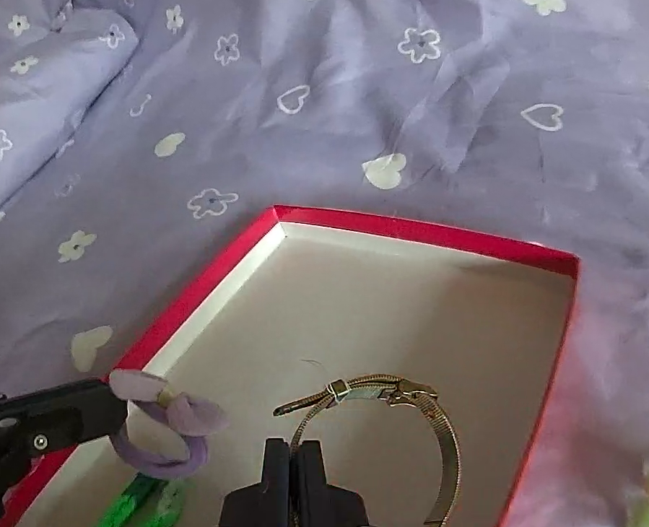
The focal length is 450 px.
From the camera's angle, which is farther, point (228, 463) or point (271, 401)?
point (271, 401)

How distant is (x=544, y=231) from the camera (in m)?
0.258

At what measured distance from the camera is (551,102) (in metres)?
0.323

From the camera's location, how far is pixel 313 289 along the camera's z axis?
0.905 ft

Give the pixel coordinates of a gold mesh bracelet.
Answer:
(447, 441)

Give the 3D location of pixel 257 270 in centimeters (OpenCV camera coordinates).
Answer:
(-4.6, 0.4, 30.5)

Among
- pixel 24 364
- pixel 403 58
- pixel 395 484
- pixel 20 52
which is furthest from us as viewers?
pixel 20 52

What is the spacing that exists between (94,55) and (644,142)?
2.249 ft

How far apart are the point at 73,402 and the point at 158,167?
1.130ft

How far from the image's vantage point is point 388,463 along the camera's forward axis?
0.179 m

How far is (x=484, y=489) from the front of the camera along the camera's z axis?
0.158 meters

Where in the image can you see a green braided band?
[133,524]

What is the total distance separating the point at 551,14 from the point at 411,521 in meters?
0.422

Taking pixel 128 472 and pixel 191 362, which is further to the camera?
pixel 191 362

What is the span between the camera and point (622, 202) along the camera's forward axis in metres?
0.248

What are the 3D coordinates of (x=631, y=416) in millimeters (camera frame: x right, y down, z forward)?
(147, 64, 164)

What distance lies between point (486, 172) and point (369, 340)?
16.2 cm

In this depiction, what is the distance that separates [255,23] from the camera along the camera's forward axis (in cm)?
46.1

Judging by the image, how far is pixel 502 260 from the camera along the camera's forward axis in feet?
0.788
